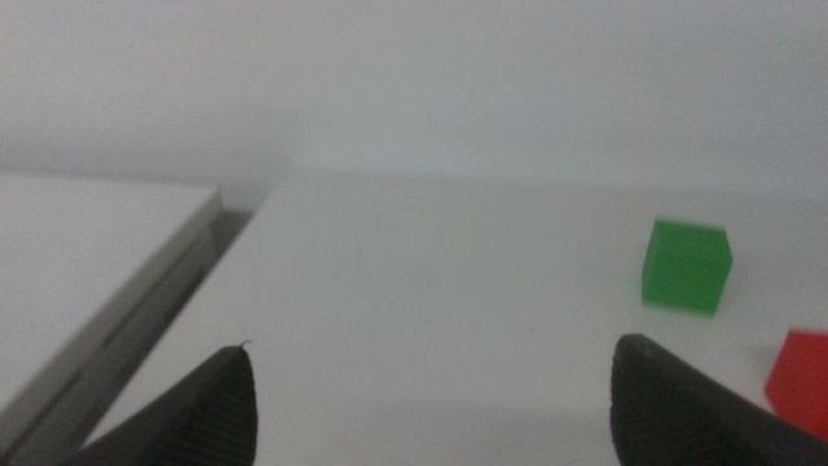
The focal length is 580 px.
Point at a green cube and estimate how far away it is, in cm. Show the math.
Position in the image: (685, 264)
Opposite edges: (678, 310), (695, 225)
Size in the image = √((695 - 678)² + (310 - 225)²) = 87 px
Real size ≈ 6.7 cm
Distance = focal length · real size / size in the image = 580 · 6.7 / 87 = 44.7 cm
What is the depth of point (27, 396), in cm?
35.3
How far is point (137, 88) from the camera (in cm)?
63.3
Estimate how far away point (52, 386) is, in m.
0.373
